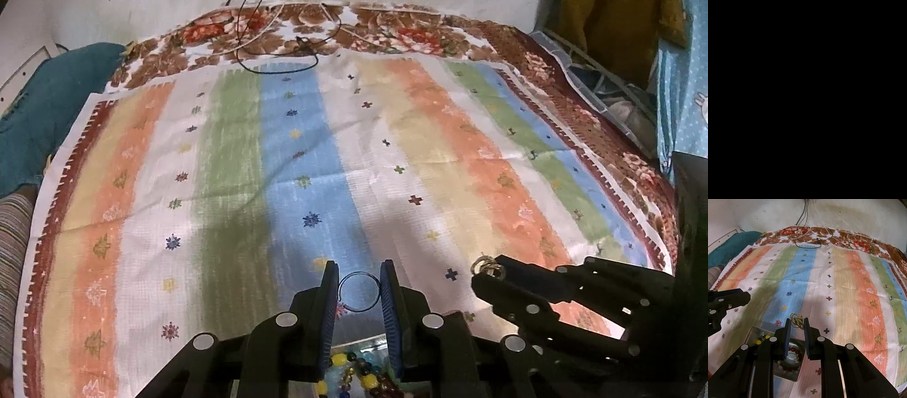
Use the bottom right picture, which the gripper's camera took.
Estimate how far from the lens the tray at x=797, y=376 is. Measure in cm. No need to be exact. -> 17 cm, roughly.
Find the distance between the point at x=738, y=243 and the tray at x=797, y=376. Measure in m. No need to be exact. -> Straight line: 0.98 m.
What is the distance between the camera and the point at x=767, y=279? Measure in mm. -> Approximately 388 mm.
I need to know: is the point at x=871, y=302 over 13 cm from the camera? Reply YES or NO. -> YES
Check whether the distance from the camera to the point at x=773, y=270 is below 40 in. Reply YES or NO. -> YES
